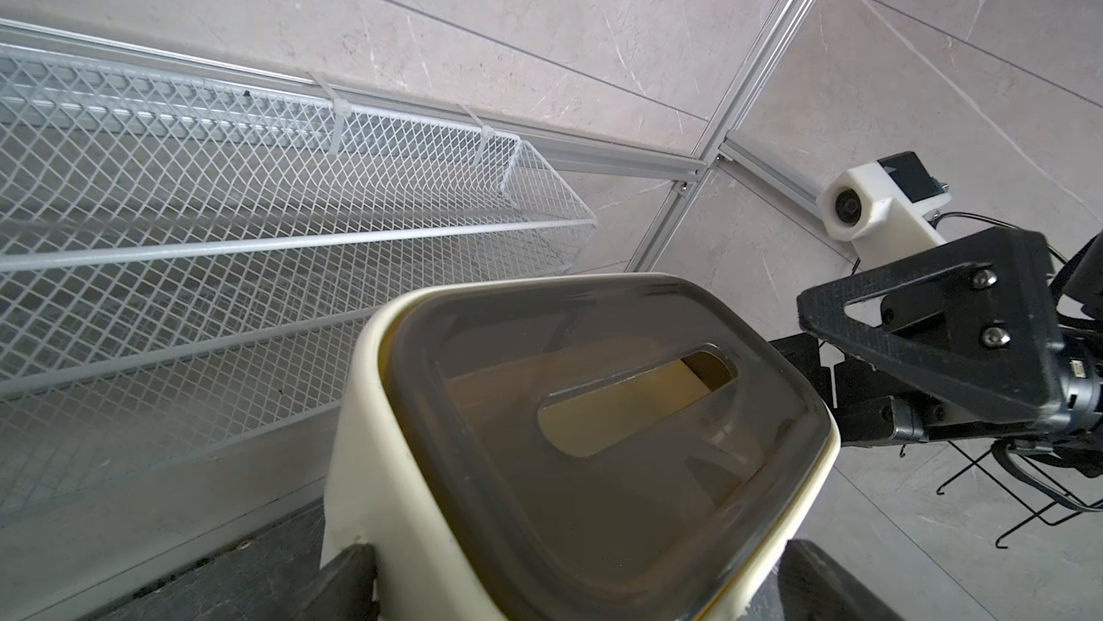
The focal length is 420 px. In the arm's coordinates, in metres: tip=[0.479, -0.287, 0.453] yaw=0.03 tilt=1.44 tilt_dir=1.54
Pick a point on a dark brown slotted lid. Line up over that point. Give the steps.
Dark brown slotted lid: pixel (535, 481)
Where the gripper would land: (582, 570)
Error right in the picture ≈ -0.015 m
Error up in the picture ≈ 0.013 m
Picture right, in the arm's axes = (cos(yaw), sin(yaw)) = (cos(0.03), sin(0.03)) = (1.000, 0.030)
Picture up, in the arm's axes = (-sin(yaw), cos(yaw)) = (-0.030, 1.000)
Move = error right × picture right + error up × picture up = -0.015 × (1.000, 0.030) + 0.013 × (-0.030, 1.000) = (-0.015, 0.013) m
Target = tip + move = (0.479, -0.287) + (-0.015, 0.013) = (0.464, -0.274) m
Length of the move = √((-0.015)² + 0.013²) = 0.01985 m
Lined up to begin with (within 0.02 m)? 0.01985 < 0.02, so yes
